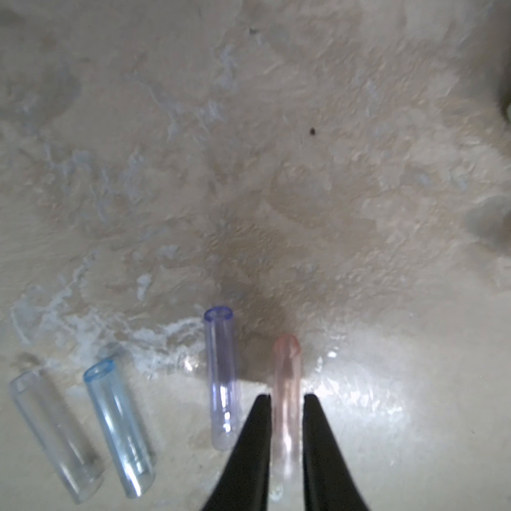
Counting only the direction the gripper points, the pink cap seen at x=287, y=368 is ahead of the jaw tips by 1 centimetre.
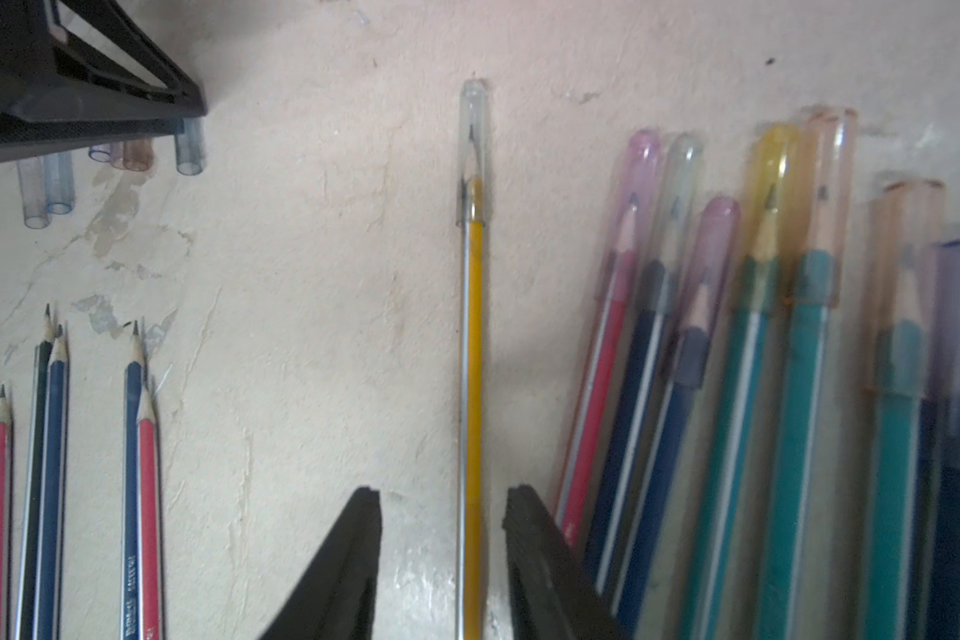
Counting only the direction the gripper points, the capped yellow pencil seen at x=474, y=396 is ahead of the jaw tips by 4 centimetres.
